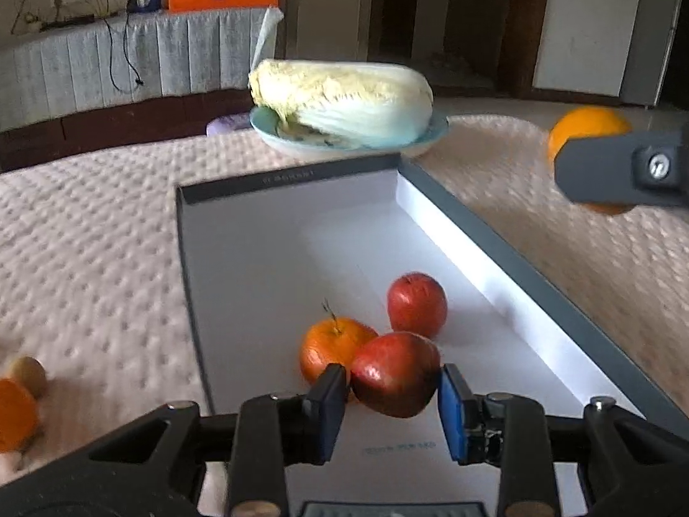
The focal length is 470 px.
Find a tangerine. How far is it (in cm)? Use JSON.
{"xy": [328, 346], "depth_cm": 19.9}
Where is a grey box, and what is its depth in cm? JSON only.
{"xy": [521, 267], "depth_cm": 24.9}
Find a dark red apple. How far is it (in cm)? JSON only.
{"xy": [396, 373], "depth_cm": 13.7}
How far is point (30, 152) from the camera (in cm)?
133.1
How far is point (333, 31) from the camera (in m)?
1.899
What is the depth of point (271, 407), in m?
0.097
